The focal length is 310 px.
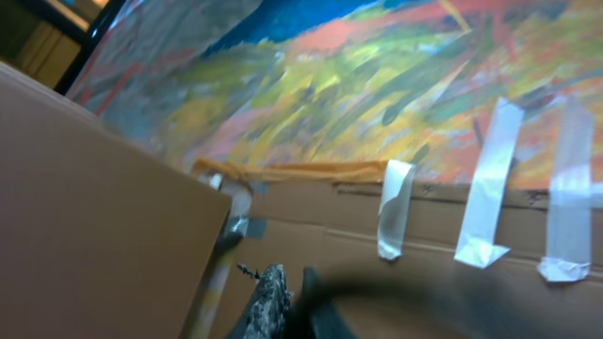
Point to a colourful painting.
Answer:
(378, 85)

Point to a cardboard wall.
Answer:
(94, 207)

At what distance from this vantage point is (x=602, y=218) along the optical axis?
17.1 centimetres
